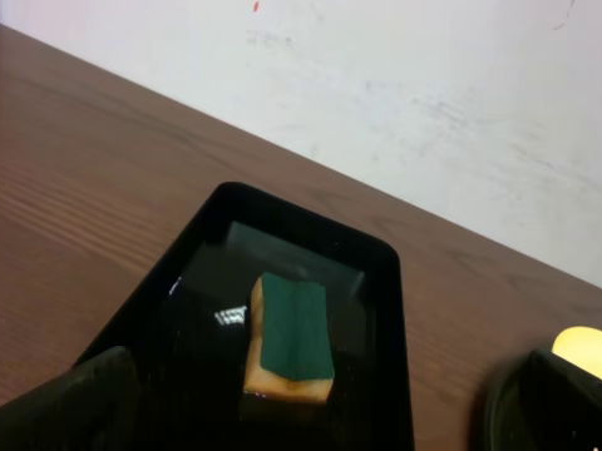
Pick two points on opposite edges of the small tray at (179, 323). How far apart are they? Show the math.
True size ≈ 21.4 cm
Opposite edges: (114, 316), (403, 316)
Size in pixels = 403 - 114 = 289 px
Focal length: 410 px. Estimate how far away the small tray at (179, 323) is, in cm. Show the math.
Distance from the camera = focal length * true size / size in pixels = 410 * 21.4 / 289 = 30.4 cm
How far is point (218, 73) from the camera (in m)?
0.576
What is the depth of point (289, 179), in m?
0.540
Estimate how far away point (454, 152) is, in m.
0.582
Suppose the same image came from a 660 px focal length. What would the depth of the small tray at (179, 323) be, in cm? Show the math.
Distance from the camera = focal length * true size / size in pixels = 660 * 21.4 / 289 = 48.9 cm
